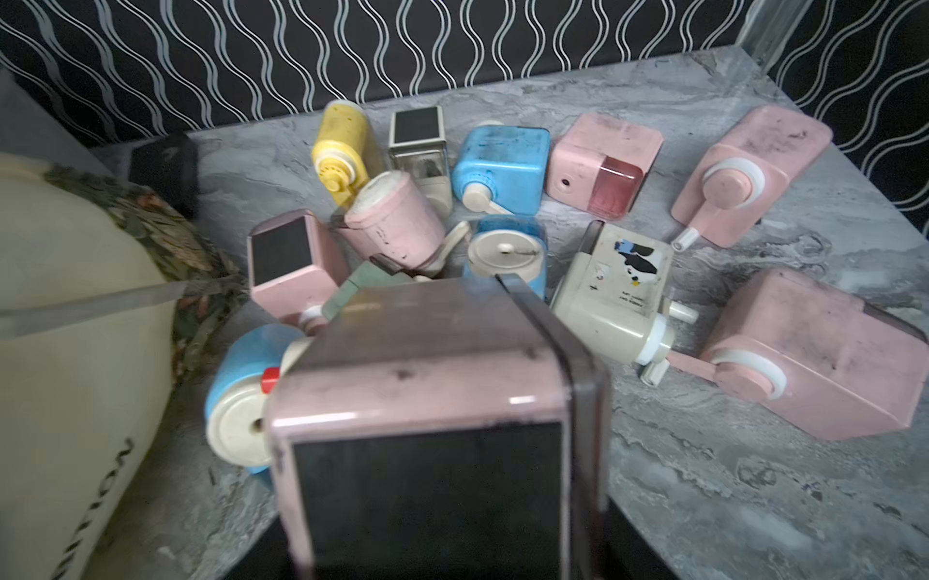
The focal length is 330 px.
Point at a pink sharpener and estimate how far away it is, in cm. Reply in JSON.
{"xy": [605, 153], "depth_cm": 27.7}
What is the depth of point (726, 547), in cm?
18.6
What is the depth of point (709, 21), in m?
0.435
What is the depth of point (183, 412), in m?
0.266
